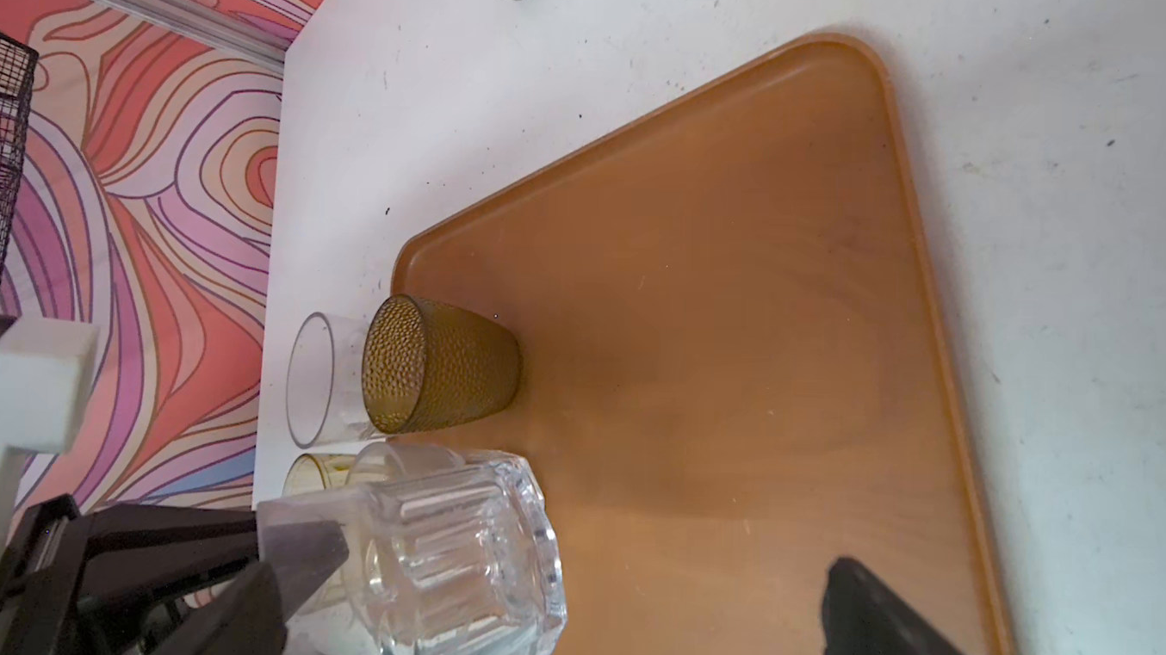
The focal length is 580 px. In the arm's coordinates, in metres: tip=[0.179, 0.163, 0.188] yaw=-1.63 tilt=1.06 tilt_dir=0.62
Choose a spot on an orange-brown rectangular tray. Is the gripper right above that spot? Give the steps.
Orange-brown rectangular tray: pixel (734, 417)
Going straight down, the gripper lands at: (895, 506)
Error right in the picture ≈ -0.060 m
Error up in the picture ≈ 0.031 m
Picture right, in the arm's axes = (cos(yaw), sin(yaw)) = (cos(-1.63), sin(-1.63)) = (-0.059, -0.998)
Picture up, in the arm's axes = (-sin(yaw), cos(yaw)) = (0.998, -0.059)
Move = error right · picture right + error up · picture up = -0.060 · (-0.059, -0.998) + 0.031 · (0.998, -0.059) = (0.034, 0.058) m
Goal = tip + move = (0.179, 0.163) + (0.034, 0.058) = (0.213, 0.221) m
Distance to move = √(0.034² + 0.058²) = 0.067 m
Lined up (within 0.02 m)? 0.067 ≥ 0.02, so no
